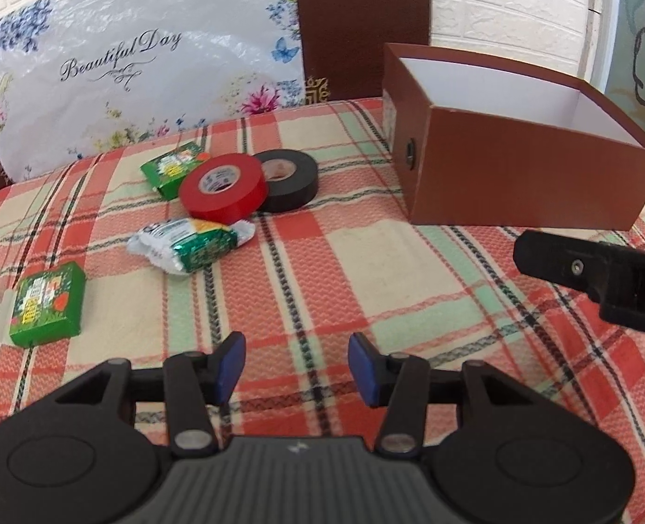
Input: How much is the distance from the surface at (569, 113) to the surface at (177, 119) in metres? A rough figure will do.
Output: 0.53 m
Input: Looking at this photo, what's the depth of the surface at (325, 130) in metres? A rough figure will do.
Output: 0.38 m
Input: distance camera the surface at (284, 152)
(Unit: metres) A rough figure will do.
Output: 0.32 m
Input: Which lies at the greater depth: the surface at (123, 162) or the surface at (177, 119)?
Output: the surface at (177, 119)
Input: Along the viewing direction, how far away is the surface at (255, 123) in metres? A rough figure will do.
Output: 0.40 m
